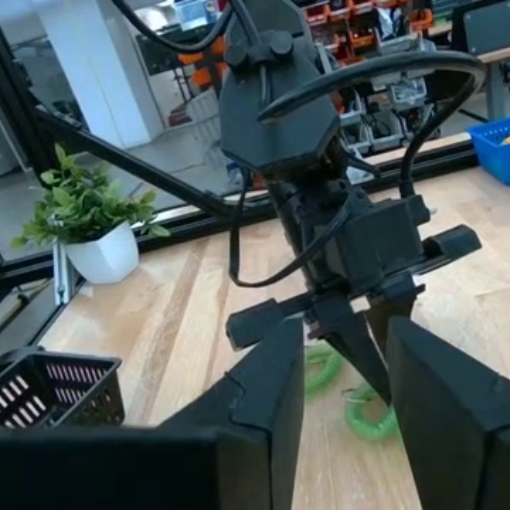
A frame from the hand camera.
To grab the black basket at (55, 390), do I steer left or right?
Left

Given the gripper's current pointing direction, how far ahead of the fingertips is the black basket at (55, 390)?
Roughly 23.2cm

Quick one: in the hand's frame, is the black basket at (55, 390) up or down from the tool line, and how far?
Down: 19.0cm

